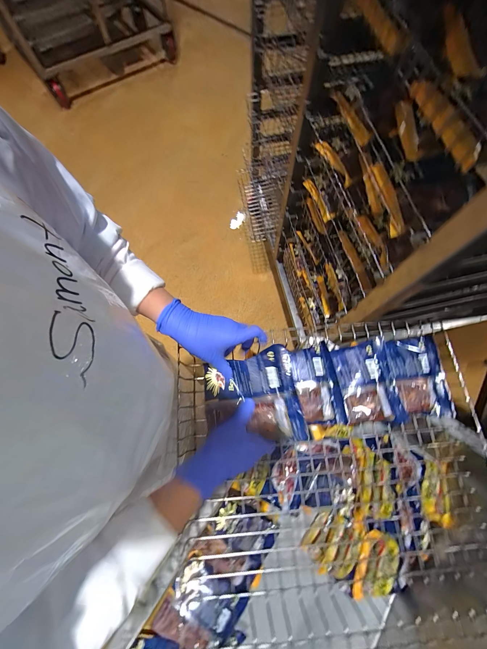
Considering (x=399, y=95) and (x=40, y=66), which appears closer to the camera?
(x=399, y=95)

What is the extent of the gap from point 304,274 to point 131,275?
756 mm

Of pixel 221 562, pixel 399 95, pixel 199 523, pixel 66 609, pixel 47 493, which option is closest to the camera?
pixel 47 493

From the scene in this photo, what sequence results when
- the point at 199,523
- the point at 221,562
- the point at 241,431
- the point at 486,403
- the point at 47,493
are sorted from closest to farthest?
1. the point at 47,493
2. the point at 241,431
3. the point at 199,523
4. the point at 221,562
5. the point at 486,403

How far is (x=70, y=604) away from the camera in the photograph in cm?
20.1

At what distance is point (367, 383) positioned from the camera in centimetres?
42.8

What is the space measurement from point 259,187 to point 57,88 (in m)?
1.812

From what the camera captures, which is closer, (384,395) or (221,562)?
(384,395)

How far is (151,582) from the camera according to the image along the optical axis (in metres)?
0.379

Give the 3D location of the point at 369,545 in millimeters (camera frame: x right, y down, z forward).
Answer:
(266, 469, 517)

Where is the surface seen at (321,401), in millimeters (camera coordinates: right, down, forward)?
(136, 134, 425)

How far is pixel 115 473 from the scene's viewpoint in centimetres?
19.2

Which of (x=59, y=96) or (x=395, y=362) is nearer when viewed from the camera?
(x=395, y=362)

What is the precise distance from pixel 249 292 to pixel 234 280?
124 mm

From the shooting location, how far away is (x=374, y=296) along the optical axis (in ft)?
1.539

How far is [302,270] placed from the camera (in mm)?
992

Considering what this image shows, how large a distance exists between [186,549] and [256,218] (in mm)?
1224

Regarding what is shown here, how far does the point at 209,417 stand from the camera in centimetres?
37.7

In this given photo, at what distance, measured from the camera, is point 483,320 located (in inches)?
43.28

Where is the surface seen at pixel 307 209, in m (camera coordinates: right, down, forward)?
(0.217, -0.389, 0.829)

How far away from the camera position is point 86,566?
217 mm

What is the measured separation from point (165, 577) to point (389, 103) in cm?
92.9

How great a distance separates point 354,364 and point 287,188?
67.5 cm
